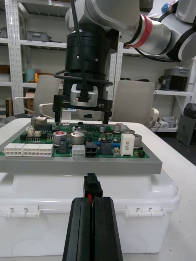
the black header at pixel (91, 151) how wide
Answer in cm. 1.4
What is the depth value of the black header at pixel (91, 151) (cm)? 18.1
